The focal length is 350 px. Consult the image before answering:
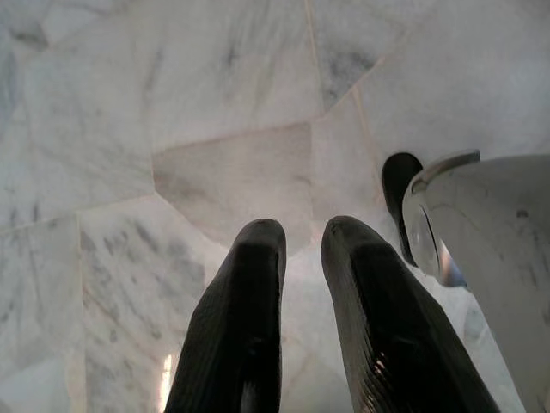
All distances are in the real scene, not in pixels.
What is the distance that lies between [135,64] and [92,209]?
1.131 ft

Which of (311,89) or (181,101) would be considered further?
(181,101)

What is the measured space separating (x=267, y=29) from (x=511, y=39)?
1.360ft

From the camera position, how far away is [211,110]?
70.4 centimetres

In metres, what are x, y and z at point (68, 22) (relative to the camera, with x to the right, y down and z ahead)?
(-0.494, -0.437, 0.817)

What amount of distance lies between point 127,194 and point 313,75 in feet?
1.562

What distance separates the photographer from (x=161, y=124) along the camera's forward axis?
0.741 meters

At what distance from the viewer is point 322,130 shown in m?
0.645

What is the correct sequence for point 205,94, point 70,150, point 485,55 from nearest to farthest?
point 485,55 < point 205,94 < point 70,150

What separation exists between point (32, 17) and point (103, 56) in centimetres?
24.3

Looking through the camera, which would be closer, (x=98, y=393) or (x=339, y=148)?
(x=339, y=148)

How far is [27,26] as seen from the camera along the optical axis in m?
0.849

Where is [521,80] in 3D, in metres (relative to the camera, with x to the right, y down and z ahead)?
(0.395, -0.207, 0.563)

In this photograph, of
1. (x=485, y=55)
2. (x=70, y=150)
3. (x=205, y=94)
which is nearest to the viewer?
(x=485, y=55)

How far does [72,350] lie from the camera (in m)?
0.856

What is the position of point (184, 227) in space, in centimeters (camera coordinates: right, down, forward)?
(-19.9, 4.2, 74.4)

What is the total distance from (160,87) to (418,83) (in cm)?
51.1

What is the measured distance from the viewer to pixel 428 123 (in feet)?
1.964

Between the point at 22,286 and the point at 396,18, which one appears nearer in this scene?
the point at 396,18

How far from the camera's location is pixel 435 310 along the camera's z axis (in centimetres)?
6.4

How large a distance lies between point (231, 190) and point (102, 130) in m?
0.349

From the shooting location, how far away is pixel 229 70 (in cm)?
68.7

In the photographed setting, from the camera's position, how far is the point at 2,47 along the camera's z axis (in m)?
0.869
